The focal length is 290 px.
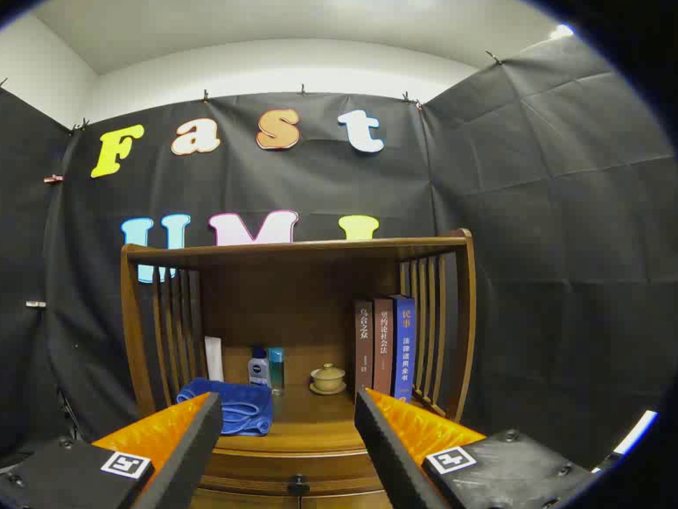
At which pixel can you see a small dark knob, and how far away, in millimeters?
[297,484], 325 millimeters

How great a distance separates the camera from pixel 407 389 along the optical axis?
540 mm

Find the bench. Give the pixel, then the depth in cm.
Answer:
[317, 427], 44.9 cm

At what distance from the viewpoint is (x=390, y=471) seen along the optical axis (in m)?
0.07

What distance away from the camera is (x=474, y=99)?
3.473 ft

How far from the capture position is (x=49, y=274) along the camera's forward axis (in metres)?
0.80

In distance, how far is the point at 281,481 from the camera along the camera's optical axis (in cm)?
33.0

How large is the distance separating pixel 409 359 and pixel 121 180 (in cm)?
137.2

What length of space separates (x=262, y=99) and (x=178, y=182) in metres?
0.66

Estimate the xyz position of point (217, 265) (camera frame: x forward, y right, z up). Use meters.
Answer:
(0.588, -0.265, -0.024)

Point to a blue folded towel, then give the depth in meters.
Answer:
(237, 405), 0.437 meters

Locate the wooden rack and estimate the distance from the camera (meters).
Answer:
(295, 251), 0.420 meters

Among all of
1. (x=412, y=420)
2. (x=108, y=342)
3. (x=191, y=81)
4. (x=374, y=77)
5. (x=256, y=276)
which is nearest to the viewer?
(x=412, y=420)

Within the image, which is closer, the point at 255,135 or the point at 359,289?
the point at 359,289

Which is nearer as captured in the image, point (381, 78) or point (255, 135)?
point (255, 135)

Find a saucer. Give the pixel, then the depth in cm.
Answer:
(327,391), 60.5 cm

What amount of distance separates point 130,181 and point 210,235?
51.5 centimetres

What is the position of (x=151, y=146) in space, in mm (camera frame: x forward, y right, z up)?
(1050, -843, 614)

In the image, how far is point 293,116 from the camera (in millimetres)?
1217

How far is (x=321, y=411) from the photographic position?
0.52 meters

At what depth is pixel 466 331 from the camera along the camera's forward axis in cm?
41.1

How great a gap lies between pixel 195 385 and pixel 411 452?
55.1 centimetres

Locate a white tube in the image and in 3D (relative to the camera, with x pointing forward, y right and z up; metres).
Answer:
(213, 358), at (0.610, -0.300, -0.293)
